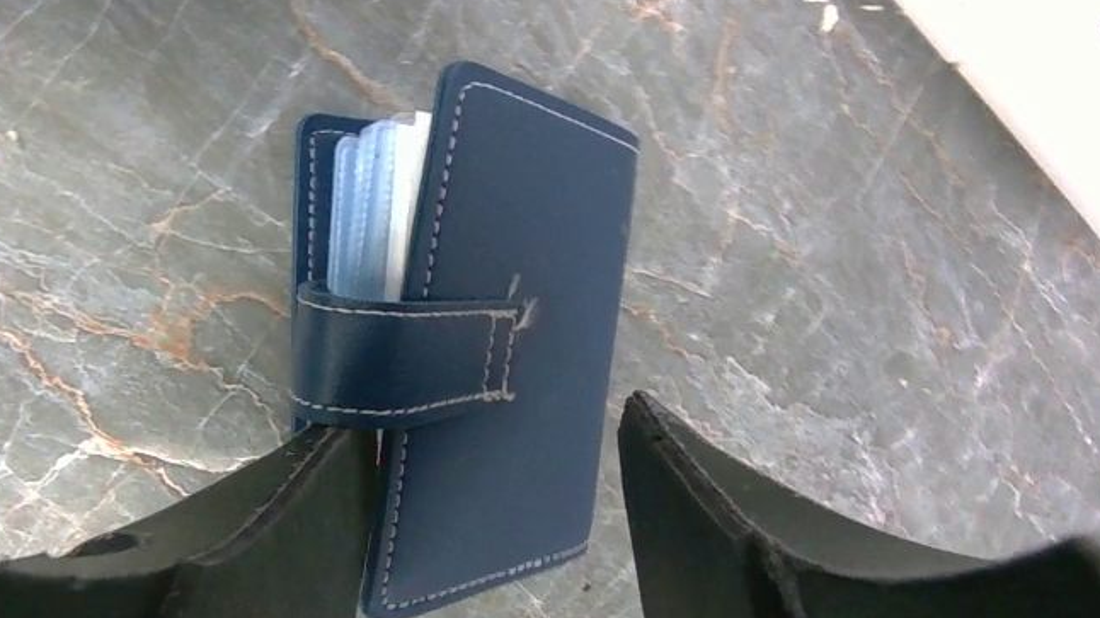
From the image, the width of the strap is estimated at 0.9 inches.
Measured from the camera, the dark navy folding card holder is 5.5 inches away.
The strap is at a depth of 5.0 inches.
